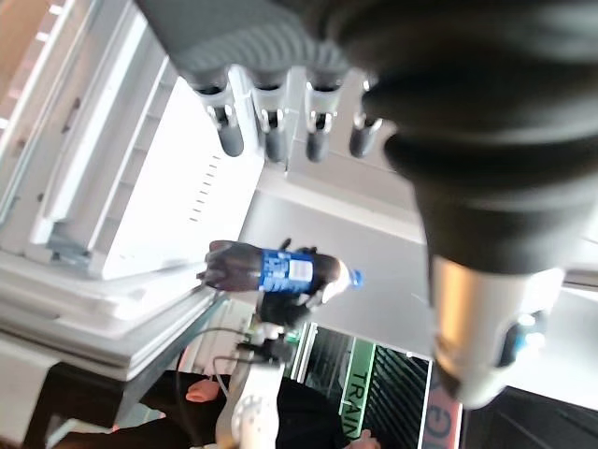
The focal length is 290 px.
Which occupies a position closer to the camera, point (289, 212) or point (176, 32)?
point (176, 32)

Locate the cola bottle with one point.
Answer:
[279, 272]

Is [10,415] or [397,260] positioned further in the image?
[397,260]

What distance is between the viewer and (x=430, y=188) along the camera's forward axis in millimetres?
66

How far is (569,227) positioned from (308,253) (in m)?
0.38

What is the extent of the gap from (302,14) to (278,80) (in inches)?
3.02

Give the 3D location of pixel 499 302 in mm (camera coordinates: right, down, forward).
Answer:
(51, 16, 76)

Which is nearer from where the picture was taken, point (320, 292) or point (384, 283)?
point (320, 292)

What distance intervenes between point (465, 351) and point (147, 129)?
0.857ft

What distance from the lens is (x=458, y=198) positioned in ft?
0.20

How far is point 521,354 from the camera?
91 millimetres

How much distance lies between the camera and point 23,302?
0.603 ft

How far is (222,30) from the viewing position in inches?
2.81

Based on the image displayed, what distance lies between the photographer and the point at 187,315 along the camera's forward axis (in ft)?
0.84

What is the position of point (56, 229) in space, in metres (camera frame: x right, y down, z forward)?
(-0.197, -0.009, 0.232)

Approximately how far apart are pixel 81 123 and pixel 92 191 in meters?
0.05

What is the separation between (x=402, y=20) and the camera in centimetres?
4.9

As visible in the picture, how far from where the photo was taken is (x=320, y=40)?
69 millimetres
